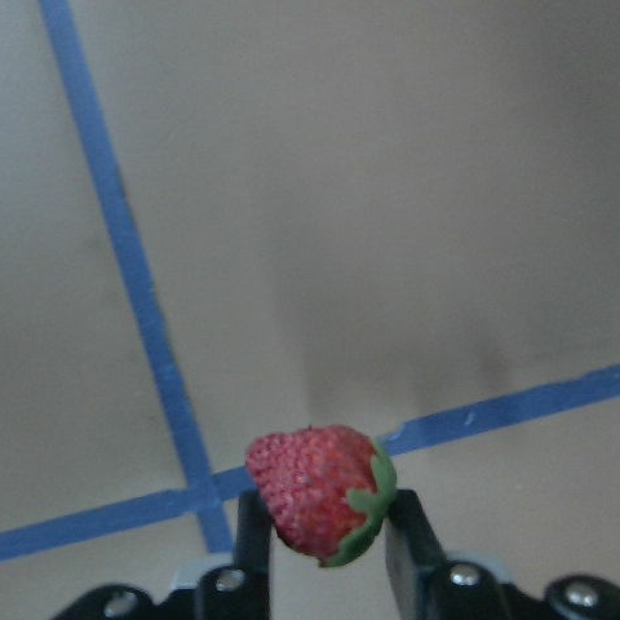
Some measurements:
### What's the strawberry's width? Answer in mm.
32 mm

